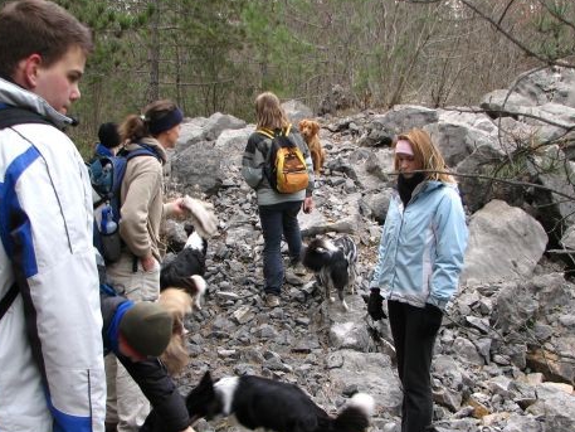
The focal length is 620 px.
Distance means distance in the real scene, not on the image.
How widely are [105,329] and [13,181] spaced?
73cm

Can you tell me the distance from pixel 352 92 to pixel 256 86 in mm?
4239

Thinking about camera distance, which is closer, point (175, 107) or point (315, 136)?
point (175, 107)

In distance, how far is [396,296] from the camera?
4.12m

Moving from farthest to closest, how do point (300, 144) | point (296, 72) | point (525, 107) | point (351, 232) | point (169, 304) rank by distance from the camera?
point (296, 72) → point (525, 107) → point (351, 232) → point (300, 144) → point (169, 304)

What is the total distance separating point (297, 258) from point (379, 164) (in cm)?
384

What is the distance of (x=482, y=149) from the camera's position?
9766 millimetres

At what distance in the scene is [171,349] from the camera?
11.1 feet

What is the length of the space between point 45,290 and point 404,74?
13.3 m

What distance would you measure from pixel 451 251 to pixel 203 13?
1147 centimetres

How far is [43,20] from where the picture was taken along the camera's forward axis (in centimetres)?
187

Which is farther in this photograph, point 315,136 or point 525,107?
point 525,107

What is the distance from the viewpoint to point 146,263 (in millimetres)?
3989

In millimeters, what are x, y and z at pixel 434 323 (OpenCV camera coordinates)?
(954, 693, 3991)

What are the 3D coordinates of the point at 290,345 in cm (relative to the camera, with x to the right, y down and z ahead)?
(3, 132, 624)

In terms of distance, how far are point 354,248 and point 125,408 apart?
3.95 metres

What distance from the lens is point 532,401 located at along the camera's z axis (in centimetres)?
571

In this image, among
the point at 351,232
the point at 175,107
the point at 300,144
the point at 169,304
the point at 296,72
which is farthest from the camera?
the point at 296,72

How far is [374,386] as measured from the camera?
17.9ft

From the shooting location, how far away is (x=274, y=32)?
46.1 ft

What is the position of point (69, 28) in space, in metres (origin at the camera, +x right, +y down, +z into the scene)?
(-0.67, -0.58, 1.90)

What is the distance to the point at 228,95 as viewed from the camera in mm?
18749

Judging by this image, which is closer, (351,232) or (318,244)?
(318,244)
